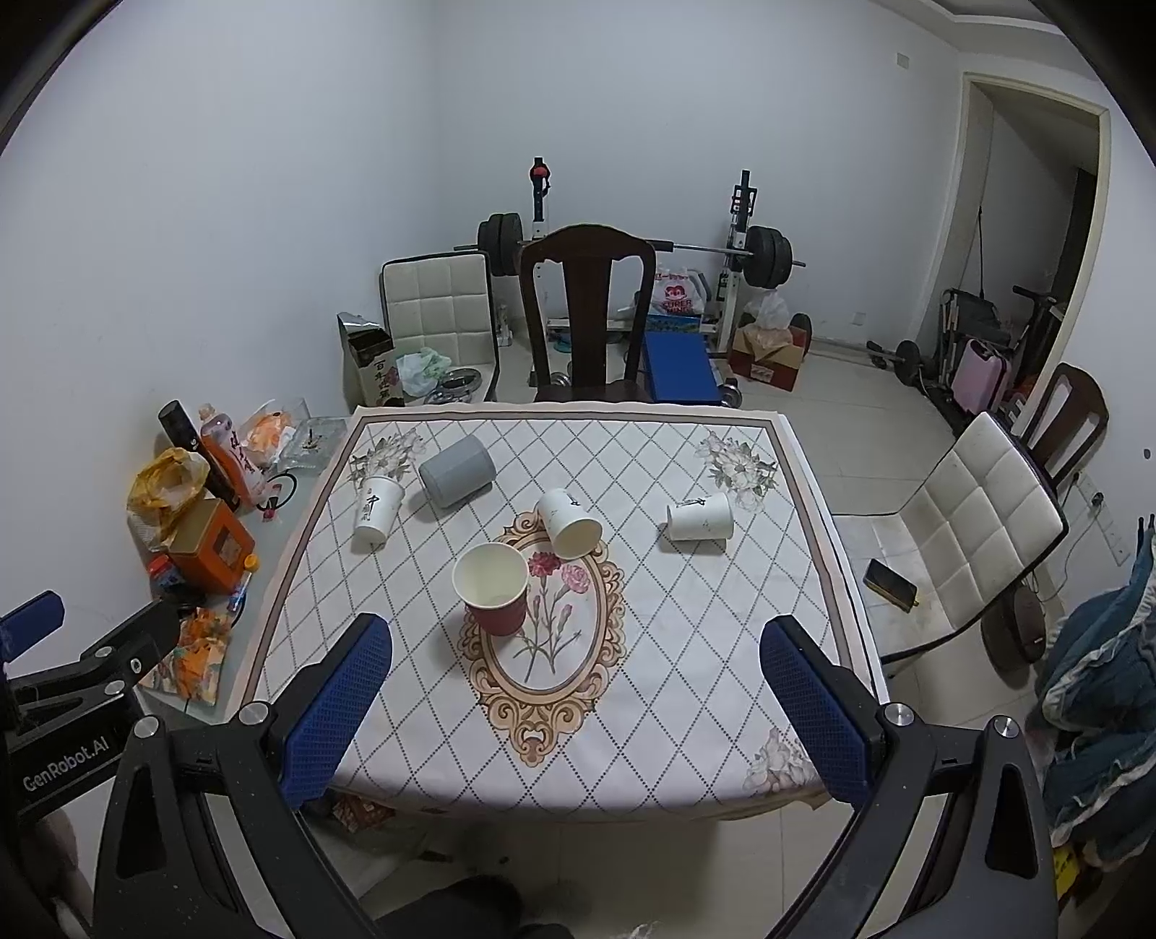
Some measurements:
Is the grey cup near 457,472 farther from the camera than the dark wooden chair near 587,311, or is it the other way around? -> the dark wooden chair
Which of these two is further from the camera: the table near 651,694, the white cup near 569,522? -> the white cup
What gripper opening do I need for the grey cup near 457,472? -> around 4.4 in
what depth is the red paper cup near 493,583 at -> around 20.3 in
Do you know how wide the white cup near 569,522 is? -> around 2.5 in
